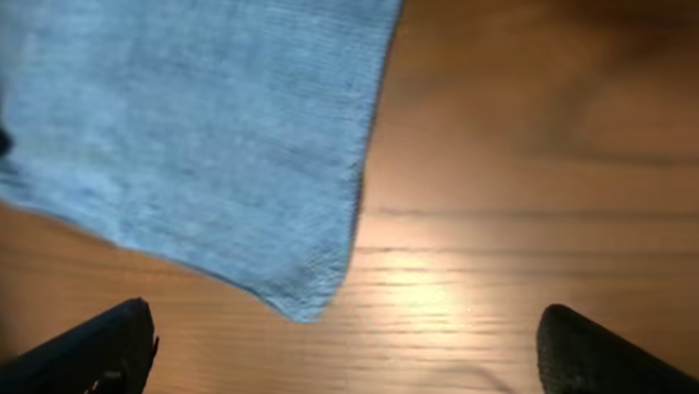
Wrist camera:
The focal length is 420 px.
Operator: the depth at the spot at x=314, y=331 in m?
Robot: Roughly 0.243 m
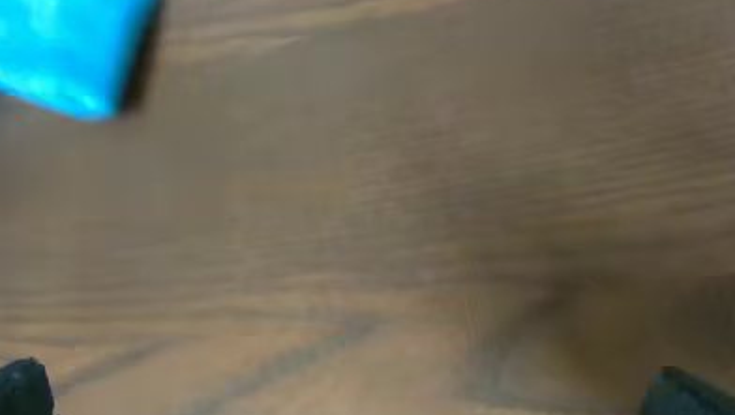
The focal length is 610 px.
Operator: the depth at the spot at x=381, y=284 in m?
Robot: Roughly 0.287 m
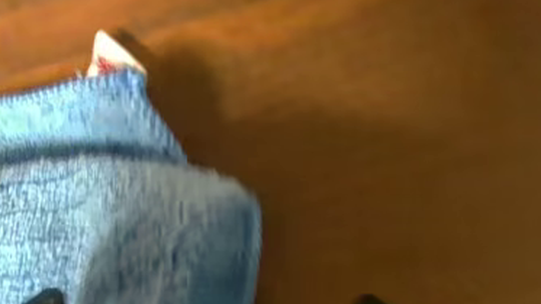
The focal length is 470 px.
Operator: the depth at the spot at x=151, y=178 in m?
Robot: Roughly 0.106 m
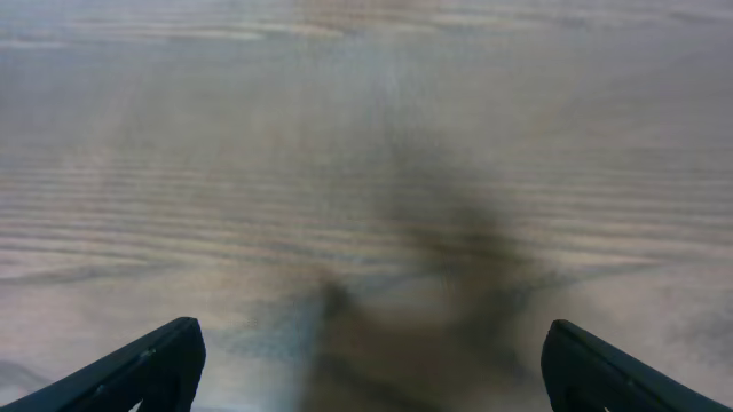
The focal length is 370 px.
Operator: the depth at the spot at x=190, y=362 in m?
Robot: Roughly 0.094 m
